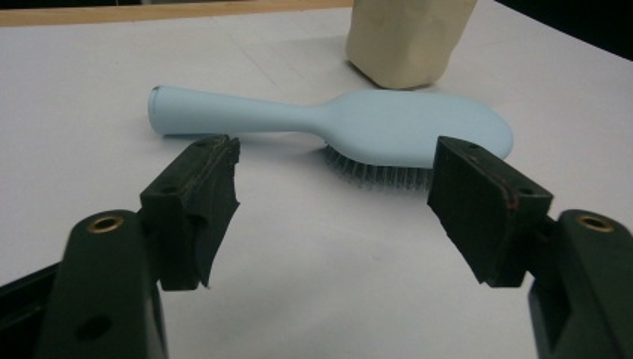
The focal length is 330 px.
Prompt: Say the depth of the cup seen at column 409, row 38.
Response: around 25.8 cm

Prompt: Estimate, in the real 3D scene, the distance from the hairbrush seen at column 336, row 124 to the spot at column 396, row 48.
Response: around 11.9 cm

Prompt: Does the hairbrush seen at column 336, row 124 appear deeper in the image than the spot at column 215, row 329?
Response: yes

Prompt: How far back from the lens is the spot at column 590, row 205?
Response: around 23.0 cm

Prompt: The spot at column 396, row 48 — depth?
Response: around 26.8 cm

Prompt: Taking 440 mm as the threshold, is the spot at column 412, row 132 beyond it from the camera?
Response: no

